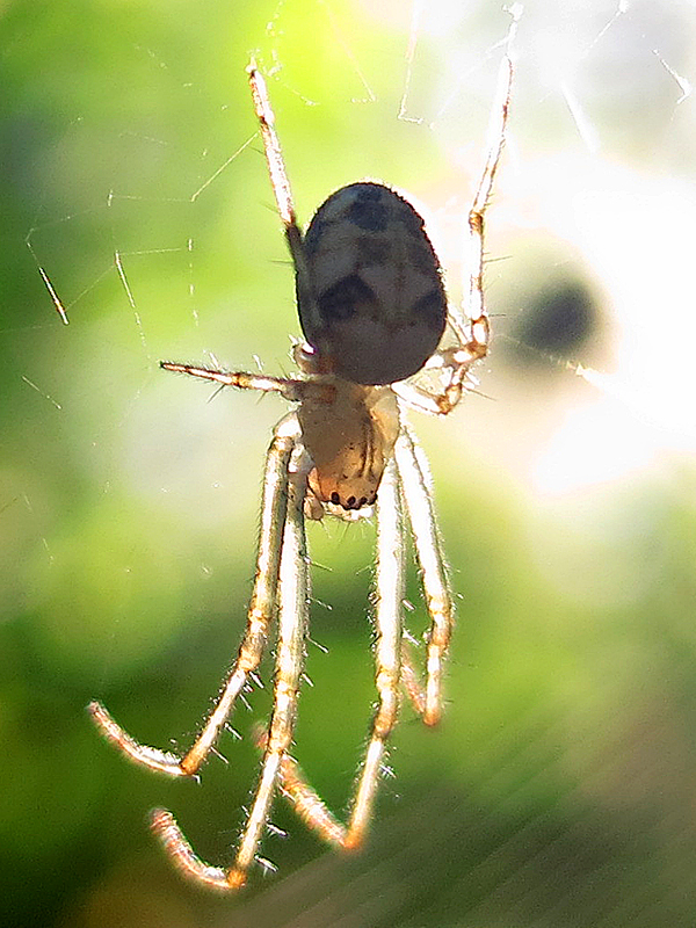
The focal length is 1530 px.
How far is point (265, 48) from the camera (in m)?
0.045
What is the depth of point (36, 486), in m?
0.043
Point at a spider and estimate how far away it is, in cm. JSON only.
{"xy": [345, 477], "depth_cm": 3.5}
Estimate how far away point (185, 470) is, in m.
0.045
